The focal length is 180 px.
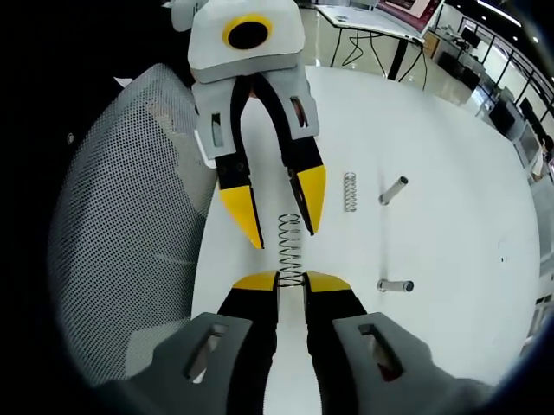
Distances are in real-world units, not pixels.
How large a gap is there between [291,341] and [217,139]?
0.684 feet

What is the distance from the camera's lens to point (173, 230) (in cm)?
20.2

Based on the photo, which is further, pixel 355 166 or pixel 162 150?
pixel 355 166

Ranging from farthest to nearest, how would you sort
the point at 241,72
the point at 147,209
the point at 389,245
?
1. the point at 389,245
2. the point at 147,209
3. the point at 241,72

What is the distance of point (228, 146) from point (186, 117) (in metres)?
0.16

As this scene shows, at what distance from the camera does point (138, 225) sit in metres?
0.15

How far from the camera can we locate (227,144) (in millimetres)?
116

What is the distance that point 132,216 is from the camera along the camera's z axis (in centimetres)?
14.8

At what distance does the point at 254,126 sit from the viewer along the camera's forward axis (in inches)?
11.73

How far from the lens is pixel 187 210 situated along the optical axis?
225 mm

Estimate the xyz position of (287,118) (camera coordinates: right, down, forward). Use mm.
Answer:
(2, -56, 118)

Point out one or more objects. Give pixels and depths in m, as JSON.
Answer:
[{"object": "spring", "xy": [290, 246], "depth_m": 0.208}]

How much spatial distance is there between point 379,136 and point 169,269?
0.39 m

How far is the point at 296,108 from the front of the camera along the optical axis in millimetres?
119

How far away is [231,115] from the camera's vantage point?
4.51 inches

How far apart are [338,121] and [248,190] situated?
0.843ft

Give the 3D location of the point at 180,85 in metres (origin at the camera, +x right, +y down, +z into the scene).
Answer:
(-0.143, -0.158, 0.186)

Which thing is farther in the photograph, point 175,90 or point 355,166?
point 355,166
